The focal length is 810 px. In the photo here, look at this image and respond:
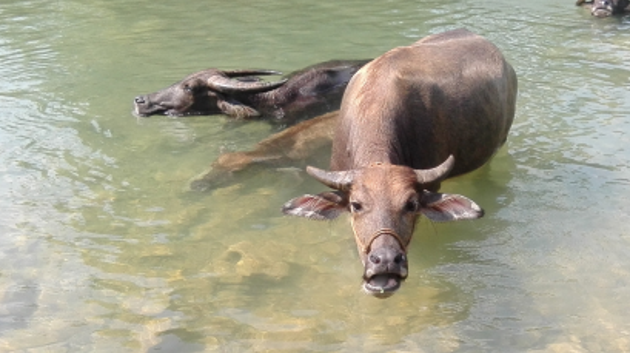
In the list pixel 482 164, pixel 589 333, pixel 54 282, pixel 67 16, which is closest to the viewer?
pixel 589 333

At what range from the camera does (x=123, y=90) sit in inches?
354

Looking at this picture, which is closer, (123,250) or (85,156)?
(123,250)

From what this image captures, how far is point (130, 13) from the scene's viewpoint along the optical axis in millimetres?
12584

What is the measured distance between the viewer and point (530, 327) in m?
4.46

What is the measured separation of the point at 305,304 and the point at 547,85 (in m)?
4.82

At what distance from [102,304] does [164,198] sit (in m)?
1.57

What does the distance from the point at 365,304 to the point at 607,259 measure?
1.65m

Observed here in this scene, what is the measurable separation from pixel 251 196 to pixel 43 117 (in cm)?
294

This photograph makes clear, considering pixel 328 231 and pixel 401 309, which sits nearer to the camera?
pixel 401 309

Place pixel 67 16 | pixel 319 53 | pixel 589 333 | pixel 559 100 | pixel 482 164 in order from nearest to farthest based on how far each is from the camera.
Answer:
pixel 589 333 → pixel 482 164 → pixel 559 100 → pixel 319 53 → pixel 67 16

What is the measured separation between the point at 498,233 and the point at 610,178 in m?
1.36

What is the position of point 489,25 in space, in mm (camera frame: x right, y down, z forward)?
(2381, -2064, 10953)

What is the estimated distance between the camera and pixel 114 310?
487 cm

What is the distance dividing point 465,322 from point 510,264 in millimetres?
764

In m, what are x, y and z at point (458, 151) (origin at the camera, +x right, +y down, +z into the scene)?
(1.08, -0.19, 6.02)

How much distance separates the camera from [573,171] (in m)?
6.48

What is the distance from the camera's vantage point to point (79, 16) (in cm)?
1252

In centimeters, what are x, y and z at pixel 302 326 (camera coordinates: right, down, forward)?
(-7, 86, 463)

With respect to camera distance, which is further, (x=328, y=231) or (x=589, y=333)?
(x=328, y=231)

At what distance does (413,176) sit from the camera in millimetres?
4768

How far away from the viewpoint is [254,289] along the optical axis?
16.6 feet

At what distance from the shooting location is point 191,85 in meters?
8.19
